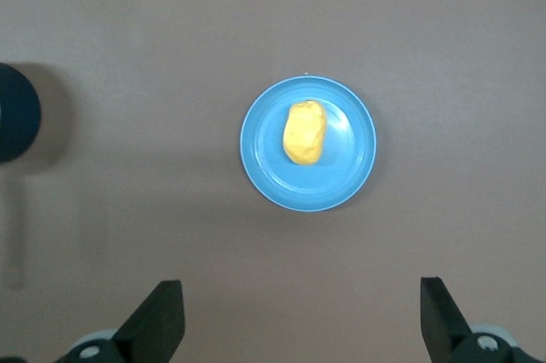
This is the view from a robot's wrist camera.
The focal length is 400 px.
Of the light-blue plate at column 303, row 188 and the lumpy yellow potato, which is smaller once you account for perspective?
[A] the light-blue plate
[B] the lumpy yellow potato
[B]
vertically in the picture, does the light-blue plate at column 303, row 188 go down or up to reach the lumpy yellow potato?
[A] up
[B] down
[A]
